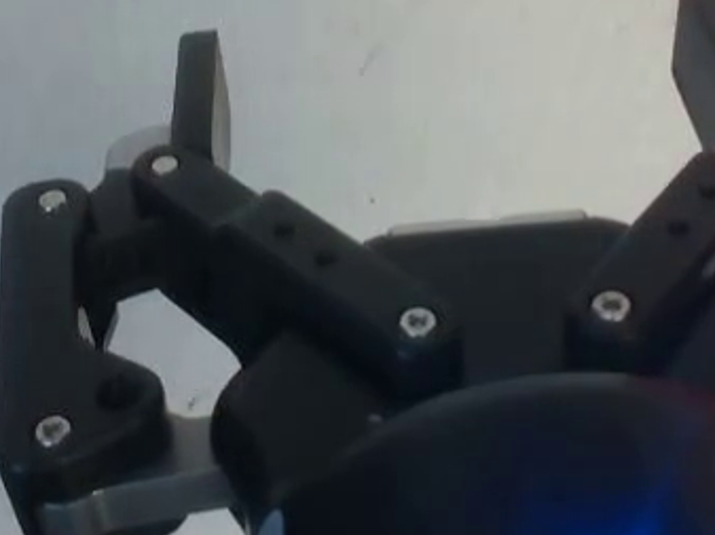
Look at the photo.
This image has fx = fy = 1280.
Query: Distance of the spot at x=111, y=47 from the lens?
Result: Around 0.423m.
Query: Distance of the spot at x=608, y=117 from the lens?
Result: Around 0.453m.
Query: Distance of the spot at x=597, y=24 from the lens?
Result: Around 0.428m.
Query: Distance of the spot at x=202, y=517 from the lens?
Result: Around 0.587m.
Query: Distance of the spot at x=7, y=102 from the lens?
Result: Around 0.435m.
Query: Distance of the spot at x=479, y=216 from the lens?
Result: Around 0.477m.
